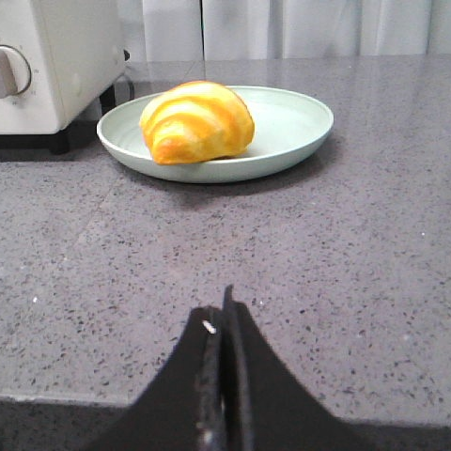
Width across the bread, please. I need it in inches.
3.1
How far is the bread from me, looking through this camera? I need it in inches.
11.7
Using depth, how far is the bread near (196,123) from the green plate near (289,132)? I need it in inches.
5.4
